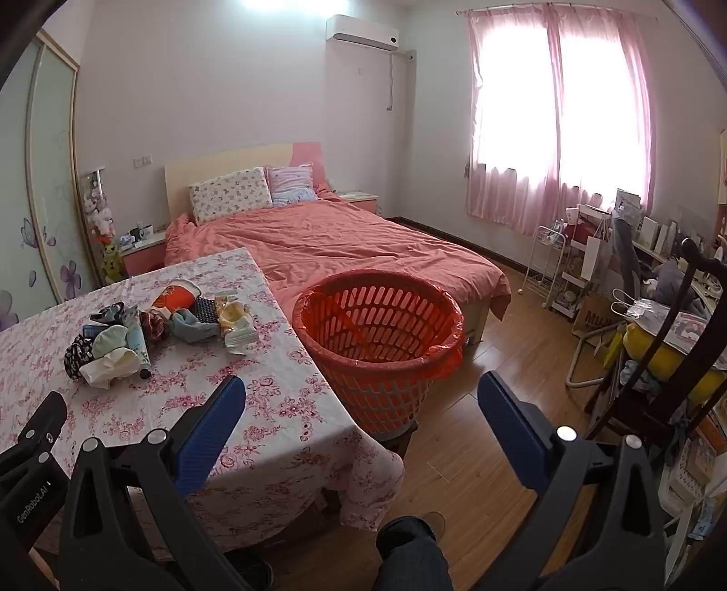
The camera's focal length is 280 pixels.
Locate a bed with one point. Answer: column 346, row 246
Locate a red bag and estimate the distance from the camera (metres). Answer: column 380, row 337, 0.62 meters
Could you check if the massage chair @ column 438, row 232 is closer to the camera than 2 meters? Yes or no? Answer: Not in view.
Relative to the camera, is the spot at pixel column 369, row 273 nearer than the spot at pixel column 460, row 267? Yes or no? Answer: Yes.
